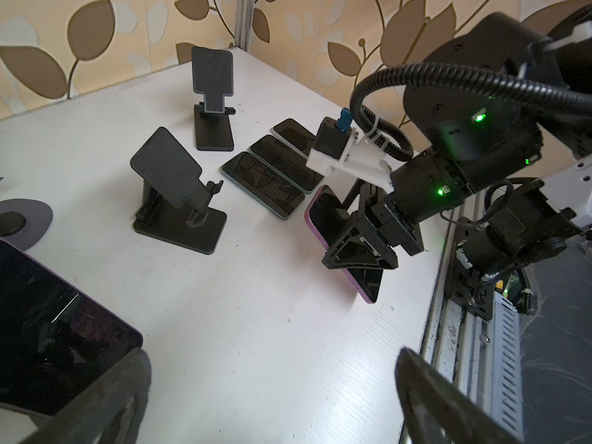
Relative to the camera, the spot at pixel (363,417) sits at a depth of 28.2 cm.
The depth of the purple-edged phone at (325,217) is 30.6 cm.
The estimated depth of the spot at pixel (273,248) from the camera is 37.2 cm.
